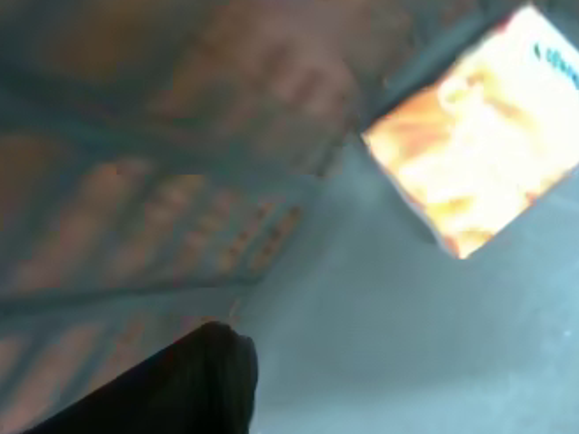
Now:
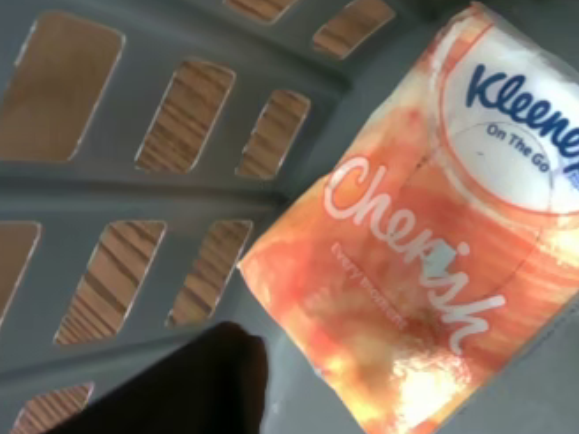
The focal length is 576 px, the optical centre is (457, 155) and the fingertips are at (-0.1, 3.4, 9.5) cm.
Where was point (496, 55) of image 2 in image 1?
[543, 32]
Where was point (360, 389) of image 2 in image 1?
[447, 214]
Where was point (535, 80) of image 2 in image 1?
[563, 50]
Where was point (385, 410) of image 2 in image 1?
[461, 227]
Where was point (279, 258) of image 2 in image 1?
[403, 131]
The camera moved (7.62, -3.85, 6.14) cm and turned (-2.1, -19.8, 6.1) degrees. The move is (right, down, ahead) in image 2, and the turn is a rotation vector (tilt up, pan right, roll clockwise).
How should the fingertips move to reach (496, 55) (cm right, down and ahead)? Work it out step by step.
Match in image 1: (543, 32)
Lens distortion: small
Corrected for the turn = (543, 32) rotated by (2.1, 19.8, -6.1) degrees = (751, -28)
Parallax in x = 751 − 496 = 255 px
Pixels from centre = 751 − 457 = 294 px
Depth = (focal length × move right − pixels from centre × move ahead) ÷ parallax = (576 × 7.62 − 294 × 6.14) ÷ 255 = (4389.12 − 1805.16) ÷ 255 = 2583.96 ÷ 255 = 10.1 cm
Right of the camera = (x − centre x) × depth ÷ focal length = (496 − 457) × 10.1 ÷ 576 = 0.7 cm
Down from the camera = (y − centre y) × depth ÷ focal length = (55 − 155) × 10.1 ÷ 576 = -1.8 cm
Offset = (right, down, depth) − fingertips = (0.7, -1.8, 10.1) − (-0.1, 3.4, 9.5) = (0.8, -5.2, 0.6) cm
Is that point where the fingertips would close? no
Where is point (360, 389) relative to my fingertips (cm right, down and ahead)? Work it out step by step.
Match in image 1: (447, 214)
Lens distortion: small
Corrected for the turn = (447, 214) rotated by (2.1, 19.8, -6.1) degrees = (658, 185)
Parallax in x = 658 − 360 = 298 px
Pixels from centre = 658 − 457 = 201 px
Depth = (focal length × move right − pixels from centre × move ahead) ÷ parallax = (576 × 7.62 − 201 × 6.14) ÷ 298 = (4389.12 − 1234.14) ÷ 298 = 3154.98 ÷ 298 = 10.6 cm
Right of the camera = (x − centre x) × depth ÷ focal length = (360 − 457) × 10.6 ÷ 576 = -1.8 cm
Down from the camera = (y − centre y) × depth ÷ focal length = (389 − 155) × 10.6 ÷ 576 = 4.3 cm
Offset = (right, down, depth) − fingertips = (-1.8, 4.3, 10.6) − (-0.1, 3.4, 9.5) = (-1.7, 0.9, 1.1) cm
Is that point where the fingertips would close? maybe
